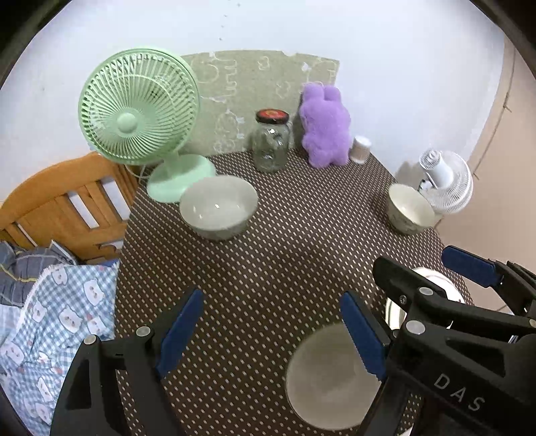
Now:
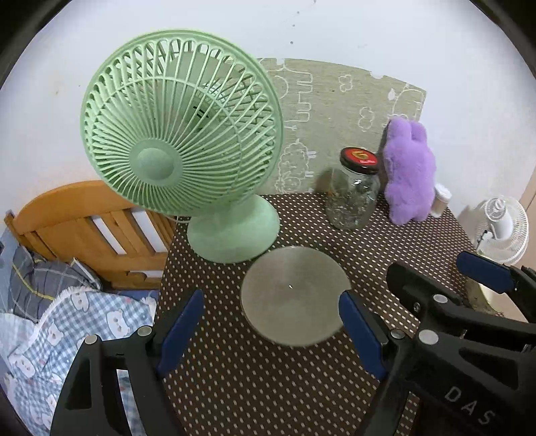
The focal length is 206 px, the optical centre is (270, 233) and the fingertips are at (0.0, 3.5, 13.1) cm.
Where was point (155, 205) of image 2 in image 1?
[124, 153]
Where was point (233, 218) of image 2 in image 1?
[178, 165]
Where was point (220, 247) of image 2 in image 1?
[171, 190]
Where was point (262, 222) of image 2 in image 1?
[202, 171]
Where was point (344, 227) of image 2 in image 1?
[267, 170]
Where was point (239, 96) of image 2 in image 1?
[172, 82]
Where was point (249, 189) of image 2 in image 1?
[184, 137]
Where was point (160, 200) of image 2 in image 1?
[128, 149]
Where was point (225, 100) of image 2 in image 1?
[166, 84]
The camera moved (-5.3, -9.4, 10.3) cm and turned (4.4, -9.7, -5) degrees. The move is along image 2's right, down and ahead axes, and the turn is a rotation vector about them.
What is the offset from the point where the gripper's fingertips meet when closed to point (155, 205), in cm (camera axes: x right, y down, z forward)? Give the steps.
In image 1: (124, 153)
Lens distortion: too large to triangulate
Depth by eye ≈ 19.0 cm
Right of the camera ≈ -12.0 cm
Down from the camera ≈ -3.0 cm
From the fingertips = (right, down, depth) − fingertips = (-12.0, -3.0, 19.0) − (0.0, 3.5, 13.1) = (-12.0, -6.5, 5.9) cm
Would closing now pinch that exact spot? no
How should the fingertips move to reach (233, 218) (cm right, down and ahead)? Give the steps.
In image 1: (178, 165)
Lens distortion: too large to triangulate
Depth by eye ≈ 35.0 cm
Right of the camera ≈ -6.3 cm
Down from the camera ≈ -2.7 cm
From the fingertips = (right, down, depth) − fingertips = (-6.3, -2.7, 35.0) − (0.0, 3.5, 13.1) = (-6.3, -6.2, 21.9) cm
Would closing now pinch that exact spot? no
